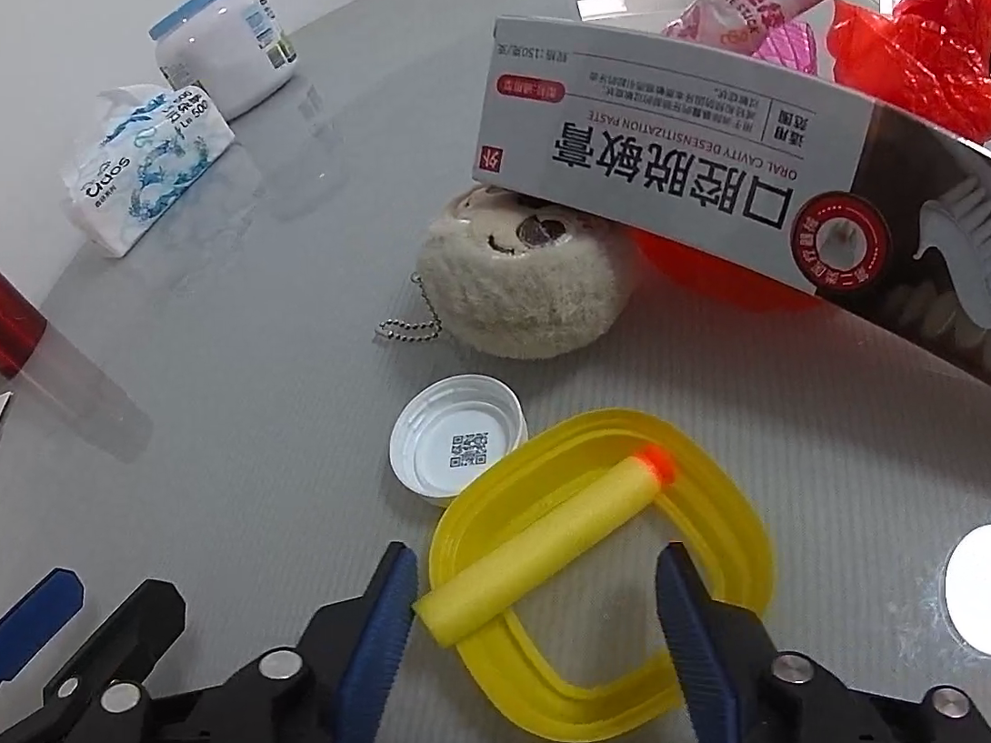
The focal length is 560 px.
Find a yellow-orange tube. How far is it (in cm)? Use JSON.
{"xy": [598, 509], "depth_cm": 12.9}
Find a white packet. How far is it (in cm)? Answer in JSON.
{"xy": [148, 144], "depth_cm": 35.1}
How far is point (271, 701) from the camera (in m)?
0.067
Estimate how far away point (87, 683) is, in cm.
9.2
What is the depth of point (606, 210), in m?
0.140
